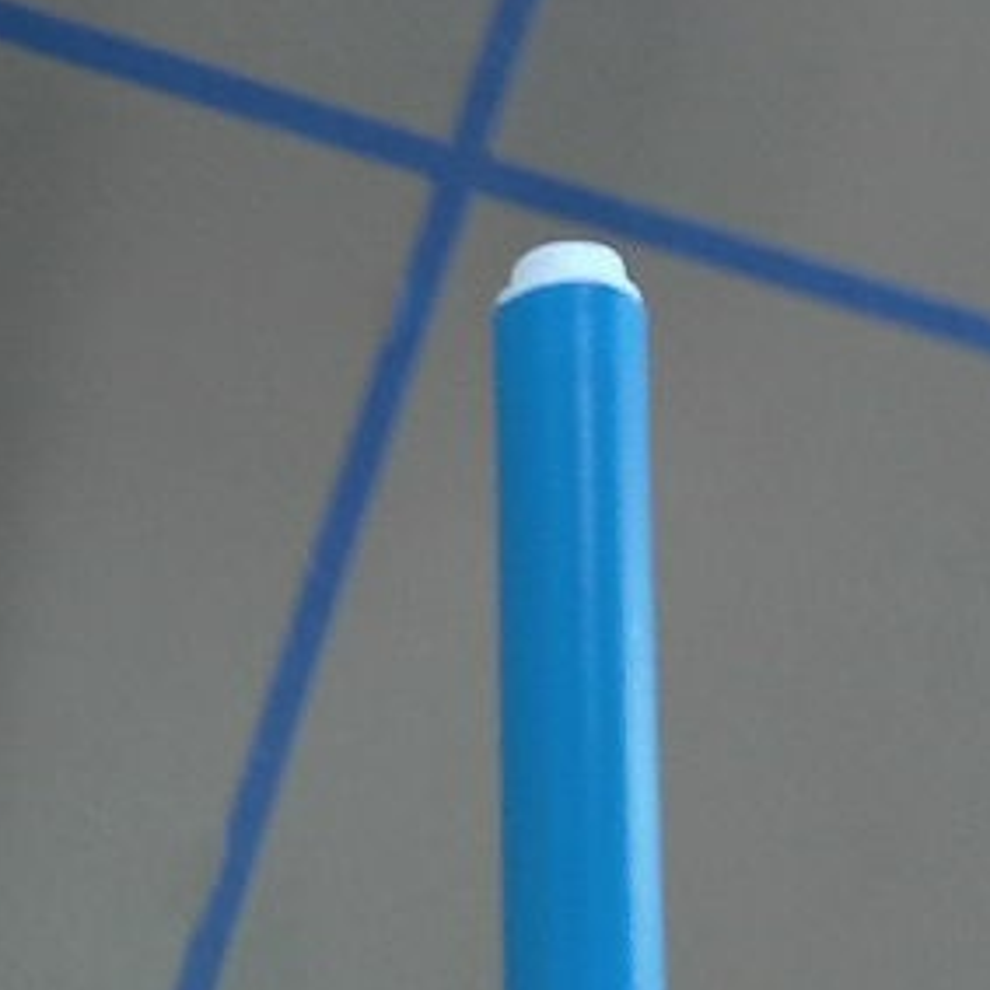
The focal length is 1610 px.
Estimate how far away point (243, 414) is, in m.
0.406
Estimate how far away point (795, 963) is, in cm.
43.3
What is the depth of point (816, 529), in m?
0.426
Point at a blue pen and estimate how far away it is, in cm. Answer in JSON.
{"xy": [578, 785], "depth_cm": 14.0}
